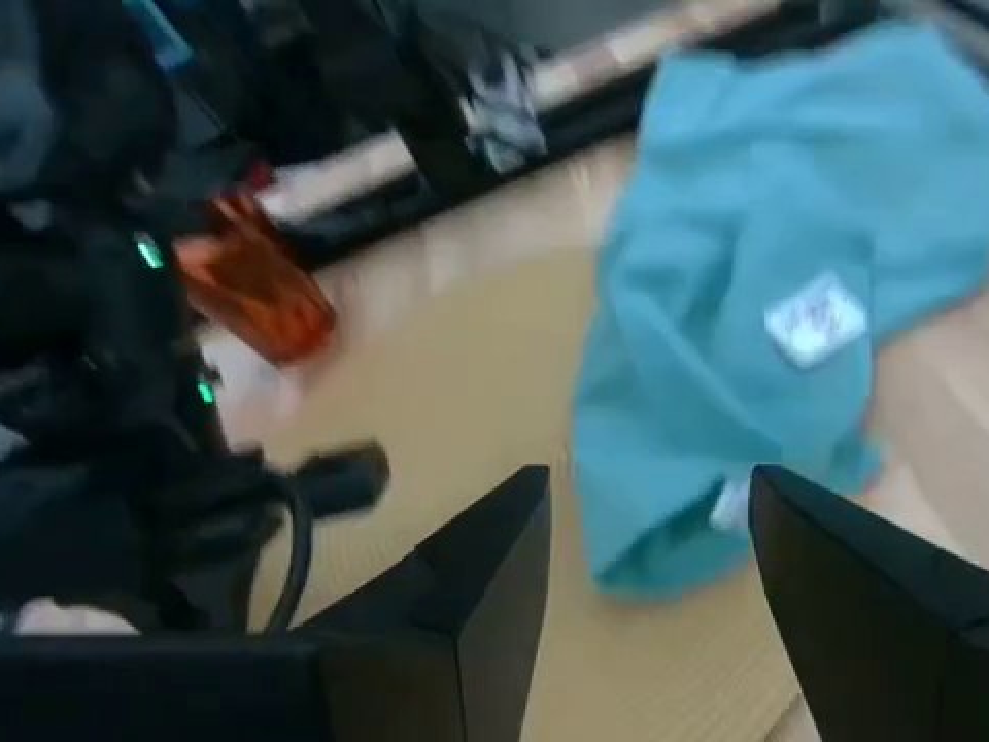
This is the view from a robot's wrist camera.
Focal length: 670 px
Question: The cloth at (841, 161) is the target. How far do I shift sideways and vertically to align?
(a) 0.135 m to the left, 0.036 m down (b) 0.135 m to the right, 0.036 m down (c) 0.135 m to the left, 0.036 m up (d) 0.135 m to the right, 0.036 m up
Answer: (d) 0.135 m to the right, 0.036 m up

Question: Along the line the hand is pointing, how far ahead of the fingertips does the cloth at (841, 161) lie?
(a) 0.164 m (b) 0.087 m (c) 0.307 m
Answer: (c) 0.307 m

